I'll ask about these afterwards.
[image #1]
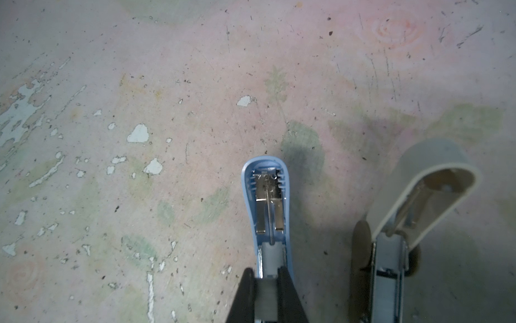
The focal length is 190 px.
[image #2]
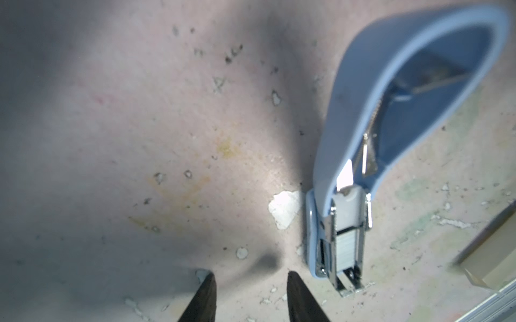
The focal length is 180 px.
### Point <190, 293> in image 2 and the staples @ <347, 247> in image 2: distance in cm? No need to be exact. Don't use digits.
Eight centimetres.

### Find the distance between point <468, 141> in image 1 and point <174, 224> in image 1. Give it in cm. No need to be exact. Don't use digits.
Twenty-three centimetres.

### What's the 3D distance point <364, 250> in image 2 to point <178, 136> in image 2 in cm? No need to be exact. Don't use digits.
Twelve centimetres.

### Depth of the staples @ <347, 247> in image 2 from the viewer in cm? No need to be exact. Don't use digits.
Eight centimetres.

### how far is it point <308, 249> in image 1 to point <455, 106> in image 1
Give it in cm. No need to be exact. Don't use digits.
Fifteen centimetres.

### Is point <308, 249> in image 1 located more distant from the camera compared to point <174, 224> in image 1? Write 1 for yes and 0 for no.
0

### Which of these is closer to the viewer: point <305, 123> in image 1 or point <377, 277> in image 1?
Point <377, 277> in image 1.

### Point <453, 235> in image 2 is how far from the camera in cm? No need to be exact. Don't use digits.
Thirteen centimetres.

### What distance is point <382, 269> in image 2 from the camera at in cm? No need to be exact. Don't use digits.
Twelve centimetres.

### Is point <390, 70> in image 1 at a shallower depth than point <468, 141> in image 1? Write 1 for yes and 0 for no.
0

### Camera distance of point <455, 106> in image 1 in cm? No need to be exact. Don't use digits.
Fourteen centimetres.

